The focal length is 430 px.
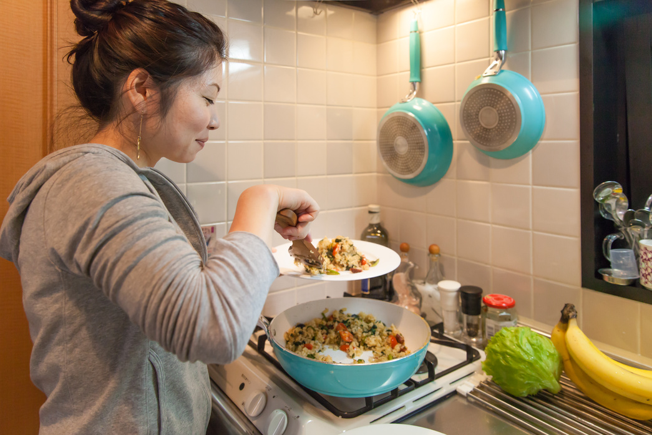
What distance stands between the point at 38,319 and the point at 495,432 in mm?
816

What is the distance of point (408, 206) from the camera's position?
59.8 inches

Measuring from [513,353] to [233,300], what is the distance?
2.20 feet

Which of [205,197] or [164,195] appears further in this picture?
[205,197]

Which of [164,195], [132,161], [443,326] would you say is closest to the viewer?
[132,161]

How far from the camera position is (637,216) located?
1.00 metres

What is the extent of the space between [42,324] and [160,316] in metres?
0.25

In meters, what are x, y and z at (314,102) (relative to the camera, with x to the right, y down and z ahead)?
(-0.04, -0.39, 1.45)

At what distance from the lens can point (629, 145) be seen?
1.05 m

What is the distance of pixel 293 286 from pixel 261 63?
729 mm

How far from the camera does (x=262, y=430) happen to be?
2.80 feet

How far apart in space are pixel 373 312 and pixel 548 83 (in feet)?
2.42

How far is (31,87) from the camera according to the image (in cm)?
107

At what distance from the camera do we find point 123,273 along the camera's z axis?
0.48 meters

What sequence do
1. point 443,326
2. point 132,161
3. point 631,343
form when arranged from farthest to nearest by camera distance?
point 443,326 → point 631,343 → point 132,161

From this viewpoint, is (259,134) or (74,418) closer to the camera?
(74,418)

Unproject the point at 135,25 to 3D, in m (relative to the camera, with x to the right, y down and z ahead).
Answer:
(-0.30, -0.30, 0.66)

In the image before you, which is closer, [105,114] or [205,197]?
[105,114]

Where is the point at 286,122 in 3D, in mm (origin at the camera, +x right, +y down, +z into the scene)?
(-131, -310, 1394)

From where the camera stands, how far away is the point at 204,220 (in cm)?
127

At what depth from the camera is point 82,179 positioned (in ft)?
1.73

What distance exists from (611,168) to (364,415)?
0.84 m

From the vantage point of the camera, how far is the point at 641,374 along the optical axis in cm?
83
